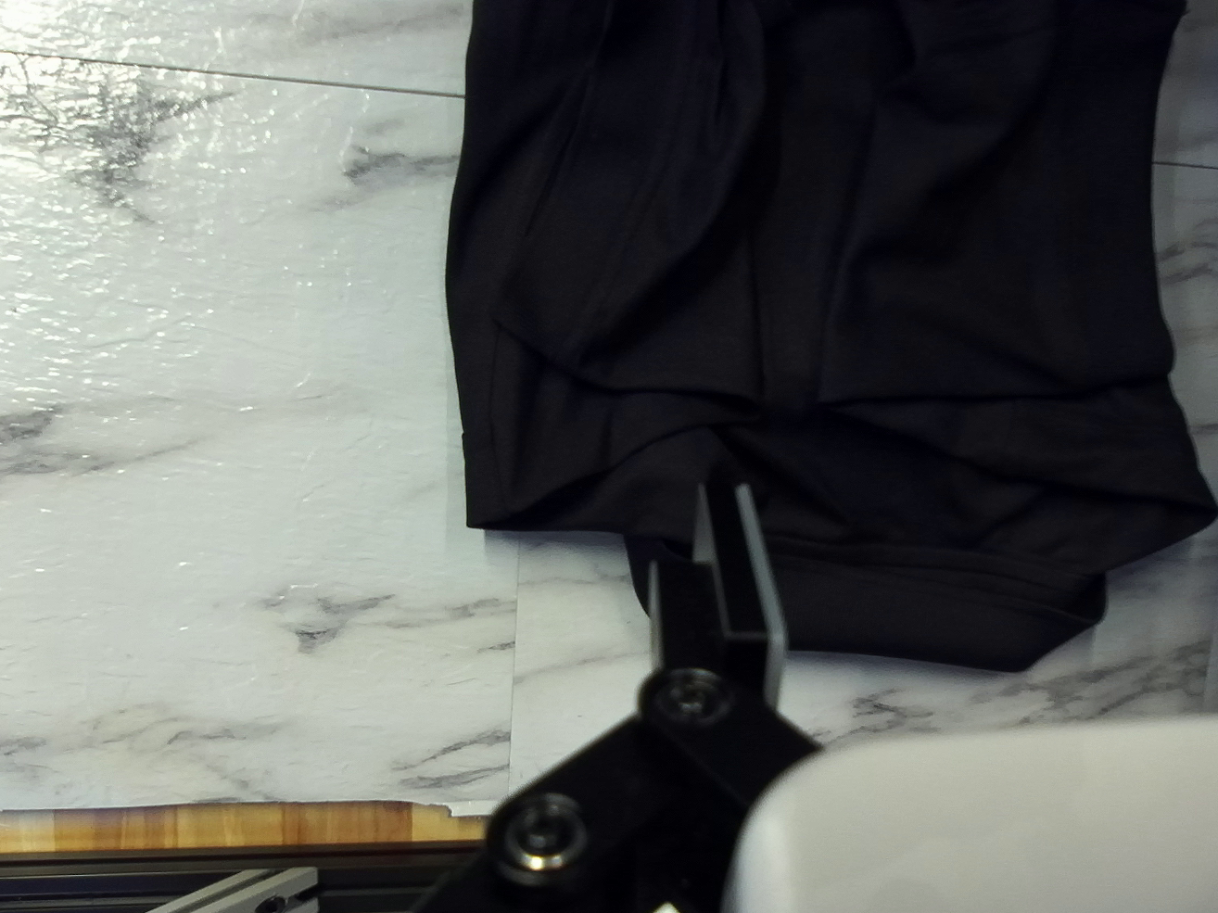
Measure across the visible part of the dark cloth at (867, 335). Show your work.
Actual size ≈ 27.8 cm
Opposite edges: (452, 335), (1169, 335)
Size in the image = 1169 − 452 = 717 px
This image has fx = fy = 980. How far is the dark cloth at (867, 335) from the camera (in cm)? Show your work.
Depth = focal length × actual size ÷ size in the image = 980 × 27.8 ÷ 717 = 38.0 cm
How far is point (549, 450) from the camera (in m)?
0.360
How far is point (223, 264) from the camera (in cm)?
35.4
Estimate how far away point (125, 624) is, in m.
0.366
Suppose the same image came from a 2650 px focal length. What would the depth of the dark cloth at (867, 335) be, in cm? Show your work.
Depth = focal length × actual size ÷ size in the image = 2650 × 27.8 ÷ 717 = 102.7 cm
